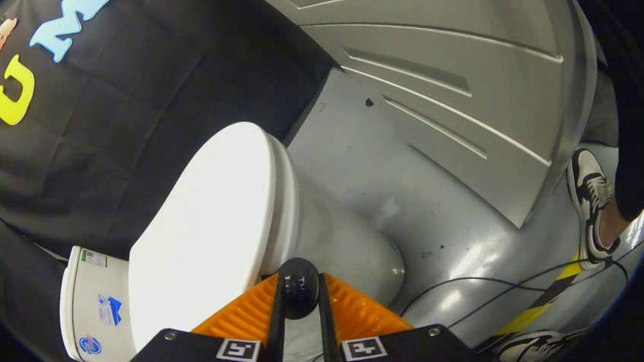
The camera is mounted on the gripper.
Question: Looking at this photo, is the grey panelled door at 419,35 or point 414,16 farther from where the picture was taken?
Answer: grey panelled door at 419,35

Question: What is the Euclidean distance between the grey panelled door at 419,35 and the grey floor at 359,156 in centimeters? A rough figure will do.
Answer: 74

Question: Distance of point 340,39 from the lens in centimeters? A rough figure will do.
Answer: 26

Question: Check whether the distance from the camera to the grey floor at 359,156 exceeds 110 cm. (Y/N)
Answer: N

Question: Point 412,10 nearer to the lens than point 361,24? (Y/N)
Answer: Y

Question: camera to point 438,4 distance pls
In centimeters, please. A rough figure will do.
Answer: 9

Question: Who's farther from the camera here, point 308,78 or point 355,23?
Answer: point 308,78

